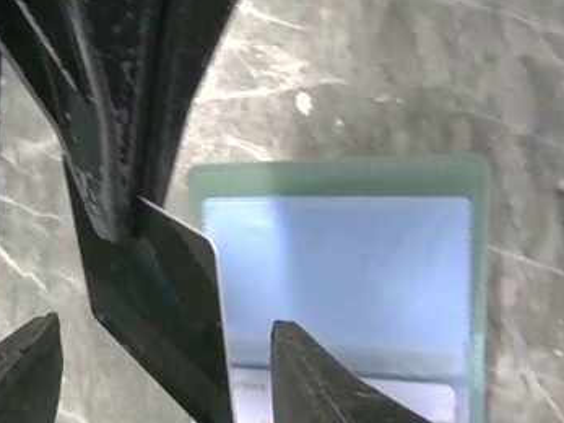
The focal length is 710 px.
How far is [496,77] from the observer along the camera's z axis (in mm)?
259

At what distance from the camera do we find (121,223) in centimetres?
16.1

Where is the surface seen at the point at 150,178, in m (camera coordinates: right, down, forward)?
(-0.029, -0.007, 0.154)

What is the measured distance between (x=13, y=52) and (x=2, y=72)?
158 mm

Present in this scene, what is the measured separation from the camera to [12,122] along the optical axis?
29.6cm

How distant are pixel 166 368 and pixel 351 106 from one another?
0.455 feet

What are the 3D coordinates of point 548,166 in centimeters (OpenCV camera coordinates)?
(8.9, -1.5, 25.3)

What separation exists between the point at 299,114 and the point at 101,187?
12.8 cm

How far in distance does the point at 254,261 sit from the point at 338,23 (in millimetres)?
95

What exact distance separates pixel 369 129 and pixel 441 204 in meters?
0.047

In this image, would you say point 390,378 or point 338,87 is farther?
point 338,87

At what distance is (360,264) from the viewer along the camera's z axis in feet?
0.801

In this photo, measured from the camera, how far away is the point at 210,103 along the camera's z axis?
0.279 metres

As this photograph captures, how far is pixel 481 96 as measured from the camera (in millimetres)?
260

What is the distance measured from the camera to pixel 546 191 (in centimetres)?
25.3

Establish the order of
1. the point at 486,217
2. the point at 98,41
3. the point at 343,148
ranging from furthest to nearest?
the point at 343,148 > the point at 486,217 > the point at 98,41

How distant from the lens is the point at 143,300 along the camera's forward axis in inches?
6.56

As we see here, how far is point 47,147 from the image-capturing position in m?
0.292

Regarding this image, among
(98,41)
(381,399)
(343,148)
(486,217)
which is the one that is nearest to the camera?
(381,399)

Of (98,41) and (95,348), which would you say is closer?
(98,41)

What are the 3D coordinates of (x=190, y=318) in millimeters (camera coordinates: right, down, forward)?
(-20, 23, 152)

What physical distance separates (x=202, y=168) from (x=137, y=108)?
5.24 inches

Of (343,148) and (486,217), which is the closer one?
(486,217)
